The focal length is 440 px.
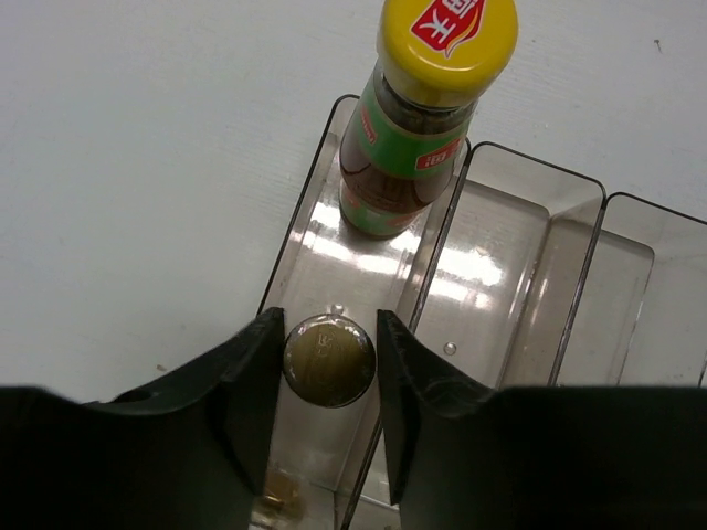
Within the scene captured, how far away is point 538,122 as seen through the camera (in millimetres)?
299

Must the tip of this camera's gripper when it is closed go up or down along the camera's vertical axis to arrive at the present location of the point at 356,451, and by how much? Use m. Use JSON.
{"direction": "down", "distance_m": 0.100}

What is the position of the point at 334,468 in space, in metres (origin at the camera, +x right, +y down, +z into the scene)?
(-0.007, 0.129, 0.279)

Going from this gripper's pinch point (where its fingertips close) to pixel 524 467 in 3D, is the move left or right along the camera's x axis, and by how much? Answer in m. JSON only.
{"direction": "right", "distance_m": 0.019}

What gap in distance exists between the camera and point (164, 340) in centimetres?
28.1

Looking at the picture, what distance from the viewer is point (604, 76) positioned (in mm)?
302

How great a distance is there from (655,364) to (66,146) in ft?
1.388

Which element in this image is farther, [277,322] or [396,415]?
[277,322]

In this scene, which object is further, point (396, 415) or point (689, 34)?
point (689, 34)

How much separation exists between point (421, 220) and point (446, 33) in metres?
0.195

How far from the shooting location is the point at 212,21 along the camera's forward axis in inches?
11.68

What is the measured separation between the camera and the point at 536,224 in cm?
29.4

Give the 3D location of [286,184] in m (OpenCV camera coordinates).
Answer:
(-0.039, -0.056, 0.291)

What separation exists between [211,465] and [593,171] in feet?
1.034

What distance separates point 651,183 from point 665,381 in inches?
5.34

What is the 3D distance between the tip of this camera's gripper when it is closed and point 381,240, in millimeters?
147

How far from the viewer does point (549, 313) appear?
0.270m

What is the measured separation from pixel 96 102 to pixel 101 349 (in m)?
0.166

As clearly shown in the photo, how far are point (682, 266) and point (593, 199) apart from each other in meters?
0.112

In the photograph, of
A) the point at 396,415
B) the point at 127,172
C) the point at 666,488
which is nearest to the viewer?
the point at 666,488

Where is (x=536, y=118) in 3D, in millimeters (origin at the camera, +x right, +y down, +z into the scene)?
(133, -105, 299)

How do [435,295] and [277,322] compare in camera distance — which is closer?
[277,322]

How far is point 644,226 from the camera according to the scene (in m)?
0.272

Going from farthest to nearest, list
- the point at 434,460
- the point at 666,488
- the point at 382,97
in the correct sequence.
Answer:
the point at 382,97 → the point at 434,460 → the point at 666,488

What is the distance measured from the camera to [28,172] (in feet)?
0.938

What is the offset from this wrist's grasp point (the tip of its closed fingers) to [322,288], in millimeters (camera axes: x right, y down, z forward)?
(-10, -4, 137)

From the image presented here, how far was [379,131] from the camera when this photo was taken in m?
0.142
